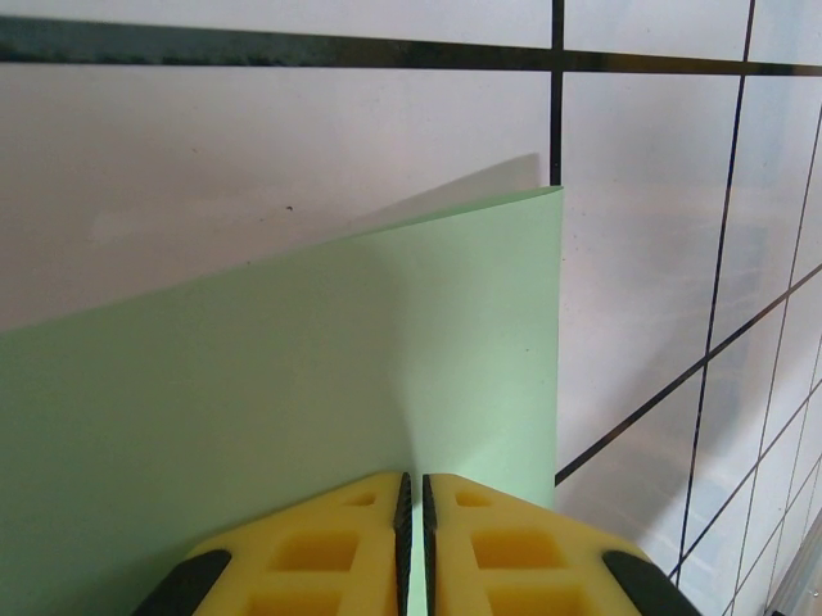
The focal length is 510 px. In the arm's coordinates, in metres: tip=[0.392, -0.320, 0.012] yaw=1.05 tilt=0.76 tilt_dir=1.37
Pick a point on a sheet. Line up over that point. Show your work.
Sheet: at (308, 372)
Where the gripper would land: (408, 490)
Gap right in the picture ≈ -0.020 m
Gap up in the picture ≈ 0.029 m
Picture right, in the arm's axes = (cos(yaw), sin(yaw)) = (cos(1.05), sin(1.05)) = (0.498, 0.867)
Picture up, in the arm's axes = (-sin(yaw), cos(yaw)) = (-0.867, 0.498)
Move = gap right * picture right + gap up * picture up = -0.020 * (0.498, 0.867) + 0.029 * (-0.867, 0.498) = (-0.035, -0.003) m
Target = tip + move = (0.392, -0.320) + (-0.035, -0.003) = (0.357, -0.323) m
Length of the move = sqrt((-0.035)^2 + (-0.003)^2) = 0.035 m
Lined up before moving (within 0.02 m)? 0.035 >= 0.02, so no
